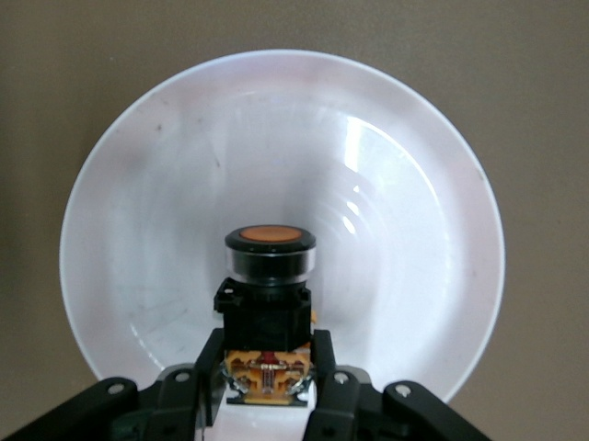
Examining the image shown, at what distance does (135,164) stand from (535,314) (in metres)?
0.196

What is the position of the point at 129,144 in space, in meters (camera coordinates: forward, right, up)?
(0.143, -0.068, 0.031)

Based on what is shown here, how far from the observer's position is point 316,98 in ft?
0.463

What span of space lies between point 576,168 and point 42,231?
24.0 centimetres

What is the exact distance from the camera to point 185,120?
0.472ft

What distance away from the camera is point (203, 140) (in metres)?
0.148

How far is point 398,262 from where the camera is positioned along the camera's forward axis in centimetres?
16.0

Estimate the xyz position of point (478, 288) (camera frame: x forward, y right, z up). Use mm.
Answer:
(155, 79, -29)

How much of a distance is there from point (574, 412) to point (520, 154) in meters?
0.138

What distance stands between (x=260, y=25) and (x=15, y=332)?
0.179 metres

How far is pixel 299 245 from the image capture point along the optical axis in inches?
4.99

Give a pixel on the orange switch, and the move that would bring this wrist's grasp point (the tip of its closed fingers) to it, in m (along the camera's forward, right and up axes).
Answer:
(269, 299), offset (-0.040, 0.001, 0.033)

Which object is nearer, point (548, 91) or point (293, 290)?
point (293, 290)

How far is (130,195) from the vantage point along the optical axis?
0.150 meters

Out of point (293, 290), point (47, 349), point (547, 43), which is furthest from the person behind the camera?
point (47, 349)

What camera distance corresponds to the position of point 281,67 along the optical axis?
13.4 centimetres

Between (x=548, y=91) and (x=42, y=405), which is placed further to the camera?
(x=42, y=405)

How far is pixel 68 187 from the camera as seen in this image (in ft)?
0.505
